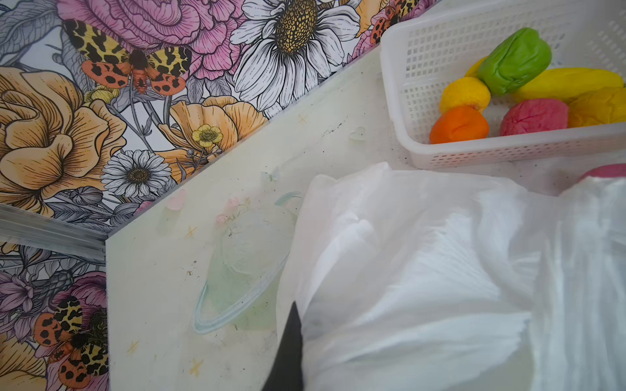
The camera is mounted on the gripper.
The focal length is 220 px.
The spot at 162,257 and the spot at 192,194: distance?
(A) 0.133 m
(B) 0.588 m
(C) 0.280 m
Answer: A
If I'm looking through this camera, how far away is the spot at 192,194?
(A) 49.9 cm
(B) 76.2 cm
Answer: A
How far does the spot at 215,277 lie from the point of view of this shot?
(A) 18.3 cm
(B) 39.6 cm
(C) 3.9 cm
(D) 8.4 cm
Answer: B
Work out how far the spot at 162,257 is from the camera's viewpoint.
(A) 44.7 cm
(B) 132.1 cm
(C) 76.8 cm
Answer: A
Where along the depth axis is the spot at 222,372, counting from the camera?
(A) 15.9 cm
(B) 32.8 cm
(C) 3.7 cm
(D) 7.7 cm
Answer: B
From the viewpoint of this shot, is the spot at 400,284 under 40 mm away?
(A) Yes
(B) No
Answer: B
